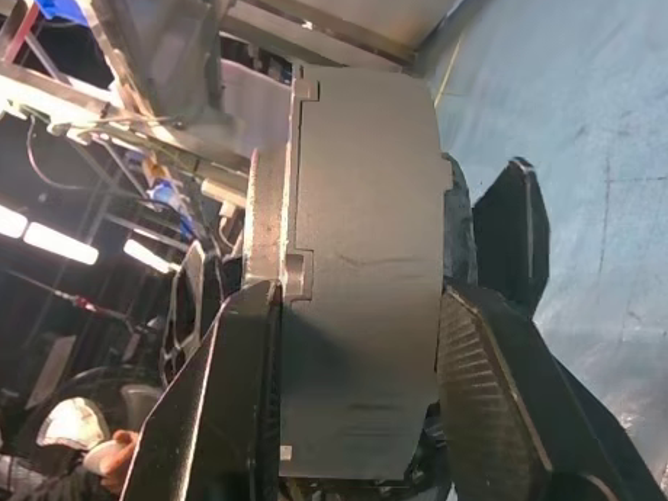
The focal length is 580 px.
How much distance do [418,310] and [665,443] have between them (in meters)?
0.141

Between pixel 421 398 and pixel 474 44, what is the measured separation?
2.141 feet

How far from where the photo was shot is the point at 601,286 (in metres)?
0.252

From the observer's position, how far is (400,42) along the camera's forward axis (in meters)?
0.947

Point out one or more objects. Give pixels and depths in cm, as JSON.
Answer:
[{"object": "motor housing", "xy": [363, 217], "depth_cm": 9.6}]

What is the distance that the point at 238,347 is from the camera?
76mm

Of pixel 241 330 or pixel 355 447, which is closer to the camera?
pixel 241 330

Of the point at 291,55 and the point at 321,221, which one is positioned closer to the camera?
the point at 321,221

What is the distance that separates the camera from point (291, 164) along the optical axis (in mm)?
99

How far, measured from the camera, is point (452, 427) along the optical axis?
0.088 metres

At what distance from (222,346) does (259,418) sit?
0.51 inches

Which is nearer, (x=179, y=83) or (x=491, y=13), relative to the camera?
(x=491, y=13)

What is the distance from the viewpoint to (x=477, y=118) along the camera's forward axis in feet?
1.796

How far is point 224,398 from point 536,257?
0.075 metres

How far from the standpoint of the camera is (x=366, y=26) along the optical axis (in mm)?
940

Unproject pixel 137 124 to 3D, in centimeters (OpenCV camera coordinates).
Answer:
(-31.5, -20.3, 88.9)

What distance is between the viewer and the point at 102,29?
0.632 metres

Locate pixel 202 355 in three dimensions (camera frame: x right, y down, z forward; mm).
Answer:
(-18, 14, 76)
